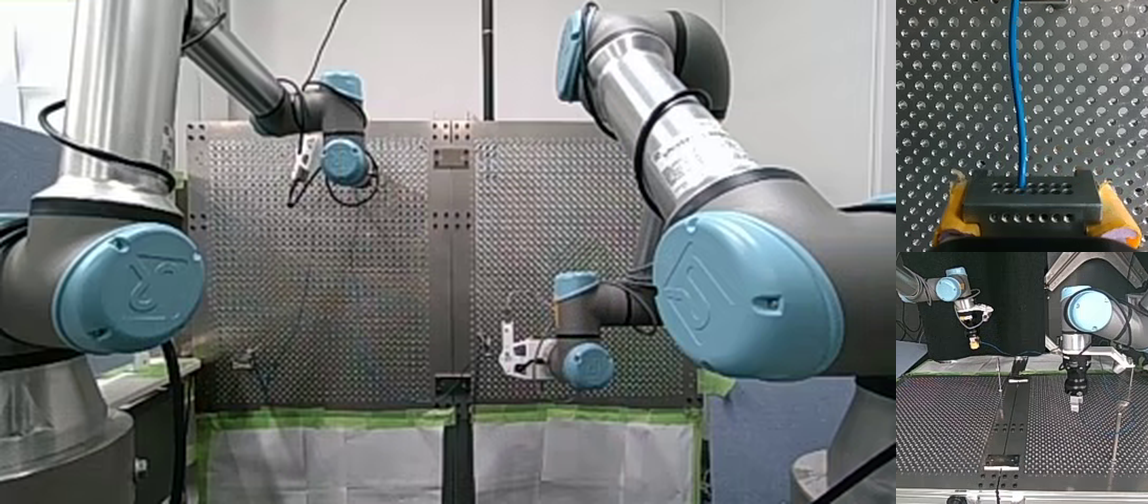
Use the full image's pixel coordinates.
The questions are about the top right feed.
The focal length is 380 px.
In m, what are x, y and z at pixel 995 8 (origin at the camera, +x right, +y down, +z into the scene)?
(-0.024, -0.107, 0.357)

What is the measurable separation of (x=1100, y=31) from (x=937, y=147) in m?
0.20

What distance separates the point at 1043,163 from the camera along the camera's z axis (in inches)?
15.21

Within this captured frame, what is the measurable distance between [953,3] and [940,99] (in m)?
0.09

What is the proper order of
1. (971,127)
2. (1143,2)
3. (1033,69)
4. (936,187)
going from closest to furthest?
(1143,2) < (1033,69) < (971,127) < (936,187)

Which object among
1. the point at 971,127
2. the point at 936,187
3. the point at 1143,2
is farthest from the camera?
the point at 936,187

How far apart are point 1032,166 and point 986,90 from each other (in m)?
0.09

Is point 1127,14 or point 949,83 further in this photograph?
point 949,83

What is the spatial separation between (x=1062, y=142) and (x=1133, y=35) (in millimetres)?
117

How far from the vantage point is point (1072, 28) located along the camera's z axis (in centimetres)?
34.9

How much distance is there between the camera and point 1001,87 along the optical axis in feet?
1.23

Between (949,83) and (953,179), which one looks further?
(953,179)

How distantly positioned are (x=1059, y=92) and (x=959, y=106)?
102mm

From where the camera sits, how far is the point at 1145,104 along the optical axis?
35.5 cm

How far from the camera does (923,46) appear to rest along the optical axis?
0.38 metres

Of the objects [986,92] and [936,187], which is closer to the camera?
[986,92]

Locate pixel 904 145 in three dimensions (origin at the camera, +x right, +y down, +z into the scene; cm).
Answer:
(-12.5, 2.0, 40.9)

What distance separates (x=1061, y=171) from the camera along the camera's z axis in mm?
385

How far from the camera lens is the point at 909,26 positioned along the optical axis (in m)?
0.38

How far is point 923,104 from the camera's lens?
15.58 inches

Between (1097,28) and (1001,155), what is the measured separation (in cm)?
15.3

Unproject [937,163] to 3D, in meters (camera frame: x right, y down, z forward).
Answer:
(-0.090, 0.039, 0.407)

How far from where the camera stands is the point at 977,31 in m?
0.36
